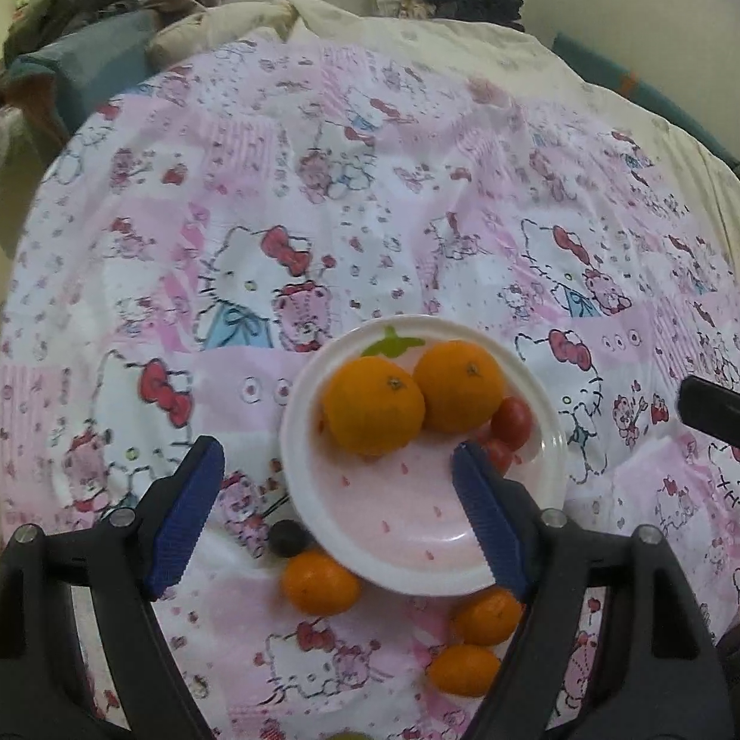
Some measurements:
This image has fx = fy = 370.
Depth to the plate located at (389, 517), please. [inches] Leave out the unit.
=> 8.3
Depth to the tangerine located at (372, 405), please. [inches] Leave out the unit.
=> 8.0
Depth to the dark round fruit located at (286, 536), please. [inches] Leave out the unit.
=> 7.3
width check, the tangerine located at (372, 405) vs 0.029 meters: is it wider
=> yes
